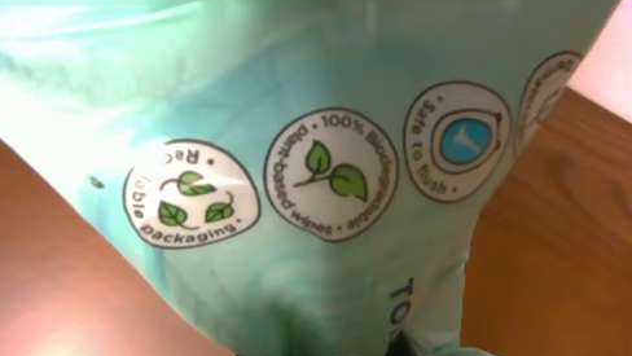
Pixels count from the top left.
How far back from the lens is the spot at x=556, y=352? 399 millimetres.
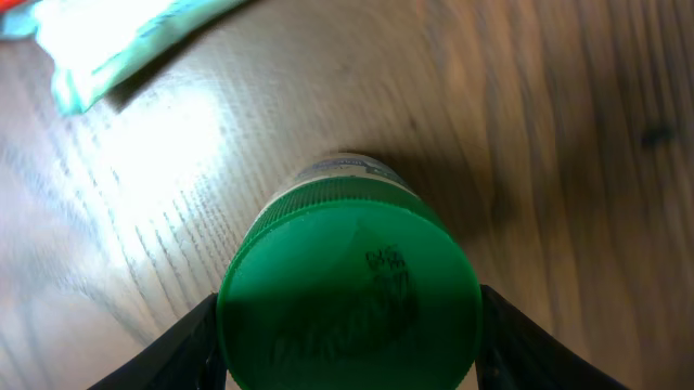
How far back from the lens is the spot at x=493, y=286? 173 millimetres.
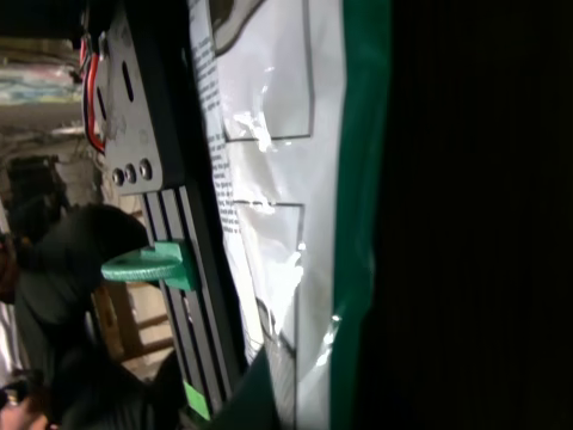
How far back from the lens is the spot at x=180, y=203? 166 millimetres.
